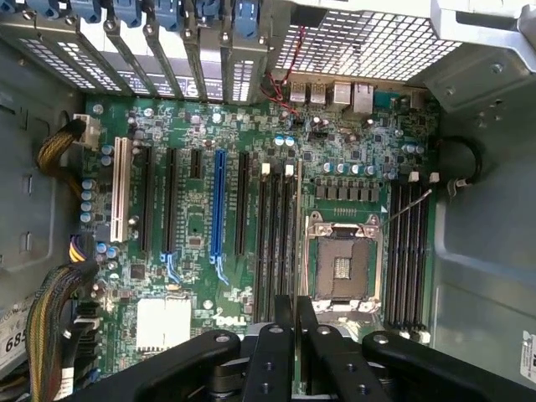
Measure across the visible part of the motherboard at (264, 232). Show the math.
Actual size ≈ 30.4 cm
Edge pixels: (83, 236), (426, 229)
Size in pixels = √((426 - 83)² + (236 - 229)²) = 343 px
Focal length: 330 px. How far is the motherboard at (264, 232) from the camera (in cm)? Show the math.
Distance = focal length × actual size / size in pixels = 330 × 30.4 / 343 = 29.2 cm
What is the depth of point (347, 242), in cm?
30.5
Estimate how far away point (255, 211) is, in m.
0.296
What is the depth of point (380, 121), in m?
0.309
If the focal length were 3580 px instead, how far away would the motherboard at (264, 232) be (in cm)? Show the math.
Distance = focal length × actual size / size in pixels = 3580 × 30.4 / 343 = 317.3 cm
